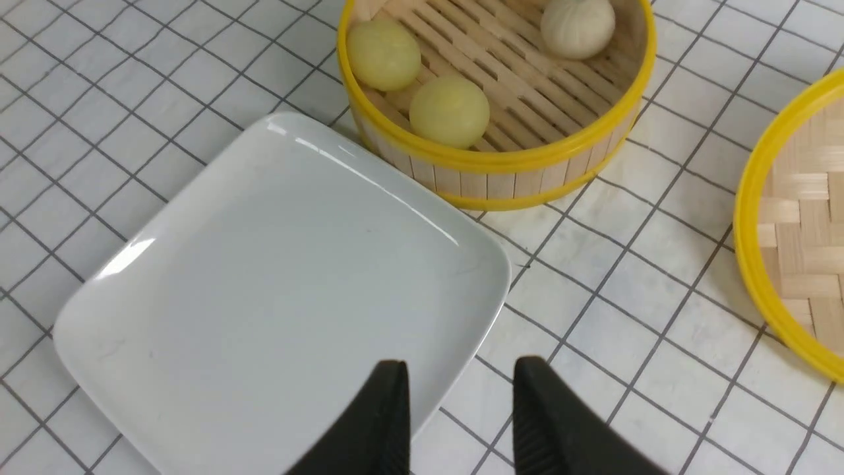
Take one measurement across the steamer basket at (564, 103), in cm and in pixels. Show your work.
Physical size ≈ 19.1 cm
Edge pixels: (351, 105), (638, 105)
Size in pixels = 638 - 351 = 287 px
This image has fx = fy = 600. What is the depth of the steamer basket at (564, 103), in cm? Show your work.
Depth = focal length * physical size / size in pixels = 600 * 19.1 / 287 = 39.9 cm
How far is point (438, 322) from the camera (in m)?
0.396
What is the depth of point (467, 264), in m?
0.405
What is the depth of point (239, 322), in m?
0.409
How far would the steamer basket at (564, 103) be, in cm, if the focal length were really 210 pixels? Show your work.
Depth = focal length * physical size / size in pixels = 210 * 19.1 / 287 = 14.0 cm
